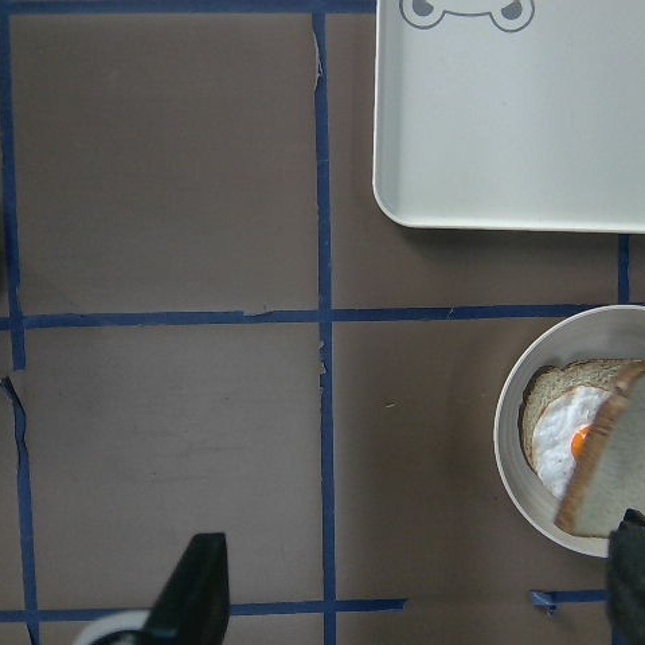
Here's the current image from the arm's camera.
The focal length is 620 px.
Would the bread located at x=630, y=464 survive a crop that discards everything to the left of the gripper?
Answer: Yes
To keep the dark brown crust located at x=612, y=409 in the shot while discarding one half, left or right, which half goes?
Answer: Left
